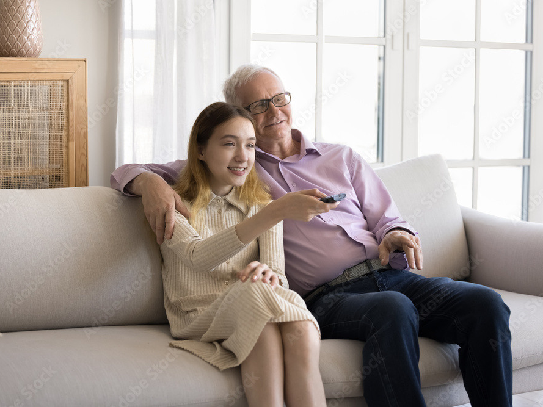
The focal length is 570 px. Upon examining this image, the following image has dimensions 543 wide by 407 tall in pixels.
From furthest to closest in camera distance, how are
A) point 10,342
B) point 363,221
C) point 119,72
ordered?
point 119,72 > point 363,221 > point 10,342

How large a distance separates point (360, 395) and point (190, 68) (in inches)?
66.0

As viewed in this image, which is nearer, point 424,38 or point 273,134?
point 273,134

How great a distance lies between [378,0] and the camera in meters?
3.03

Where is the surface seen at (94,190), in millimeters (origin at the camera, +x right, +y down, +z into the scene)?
(-560, -41, 1802)

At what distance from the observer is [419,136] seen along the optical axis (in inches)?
125

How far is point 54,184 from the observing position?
7.55ft

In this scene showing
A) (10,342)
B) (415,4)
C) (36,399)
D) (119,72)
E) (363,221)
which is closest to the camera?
(36,399)

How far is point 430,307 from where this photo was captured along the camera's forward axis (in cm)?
157

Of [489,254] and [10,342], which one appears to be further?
[489,254]

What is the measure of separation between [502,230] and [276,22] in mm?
1519

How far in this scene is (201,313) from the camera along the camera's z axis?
1.49 meters

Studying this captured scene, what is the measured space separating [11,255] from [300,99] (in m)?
1.73

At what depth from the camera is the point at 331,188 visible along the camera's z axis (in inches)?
74.4

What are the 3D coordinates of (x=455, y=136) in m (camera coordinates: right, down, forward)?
(1.05, -0.38, 3.24)

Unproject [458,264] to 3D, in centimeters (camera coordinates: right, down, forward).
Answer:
(69, 23, 211)

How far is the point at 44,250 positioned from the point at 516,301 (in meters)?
1.45

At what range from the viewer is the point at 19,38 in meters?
2.21

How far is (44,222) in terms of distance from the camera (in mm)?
1671

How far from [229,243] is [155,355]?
327 millimetres

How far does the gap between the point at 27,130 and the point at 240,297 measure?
4.42 ft

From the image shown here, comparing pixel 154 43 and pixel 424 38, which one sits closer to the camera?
pixel 154 43

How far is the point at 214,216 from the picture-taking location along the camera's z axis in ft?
5.54
